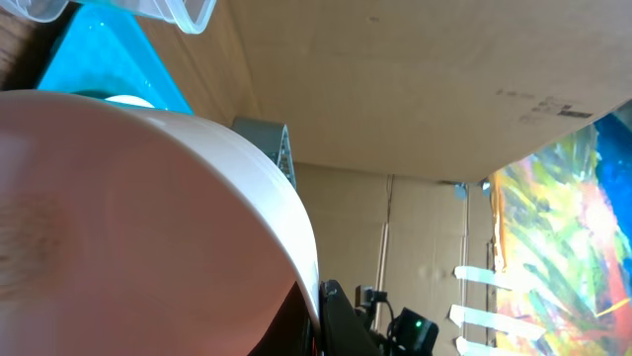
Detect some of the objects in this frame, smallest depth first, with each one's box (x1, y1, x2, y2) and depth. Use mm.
1. blue plastic tray: [38, 5, 193, 114]; 257 mm
2. cardboard box: [231, 0, 632, 182]; 689 mm
3. cardboard box: [295, 164, 492, 355]; 1152 mm
4. colorful abstract painting: [493, 115, 632, 356]; 1187 mm

